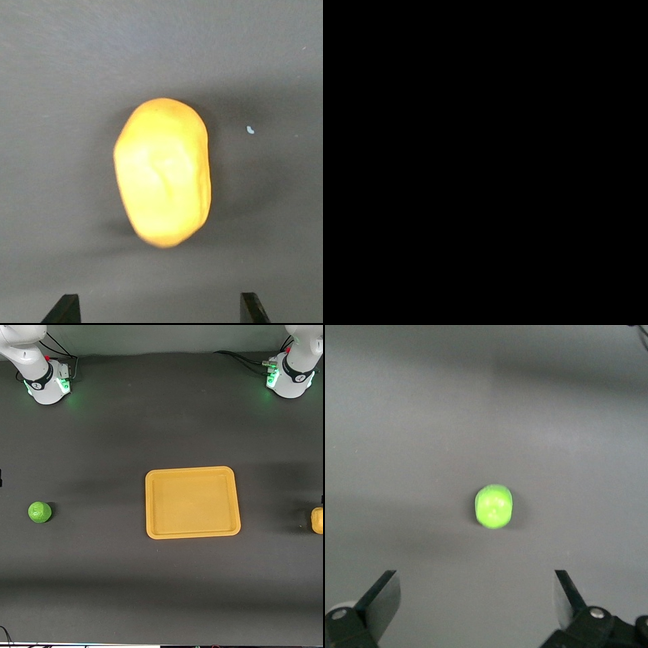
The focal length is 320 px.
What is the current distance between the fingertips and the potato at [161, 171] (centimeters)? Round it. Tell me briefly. The separation between the fingertips and the potato at [161, 171] measures 8 cm.
